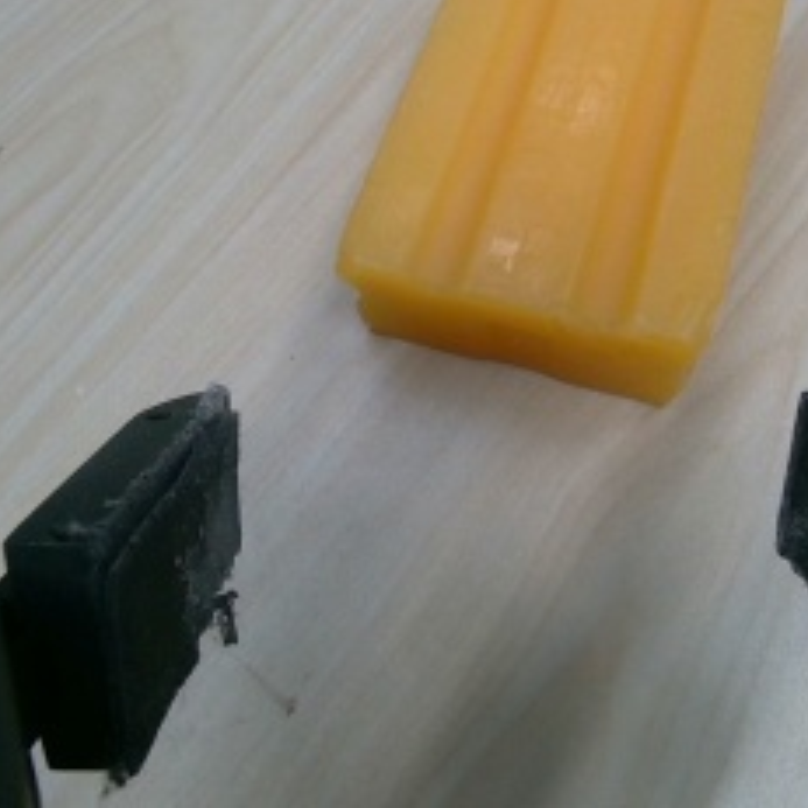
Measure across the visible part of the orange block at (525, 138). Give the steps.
True size ≈ 6.8 cm
Opposite edges: (400, 107), (743, 192)
Size in pixels = √((743 - 400)² + (192 - 107)²) = 353 px
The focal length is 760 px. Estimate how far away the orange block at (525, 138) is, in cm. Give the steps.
Depth = focal length × true size / size in pixels = 760 × 6.8 / 353 = 14.6 cm
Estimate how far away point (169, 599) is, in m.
0.076
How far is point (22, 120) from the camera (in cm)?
20.4
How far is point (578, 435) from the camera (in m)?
0.157
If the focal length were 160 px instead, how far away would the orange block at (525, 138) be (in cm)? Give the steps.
Depth = focal length × true size / size in pixels = 160 × 6.8 / 353 = 3.1 cm
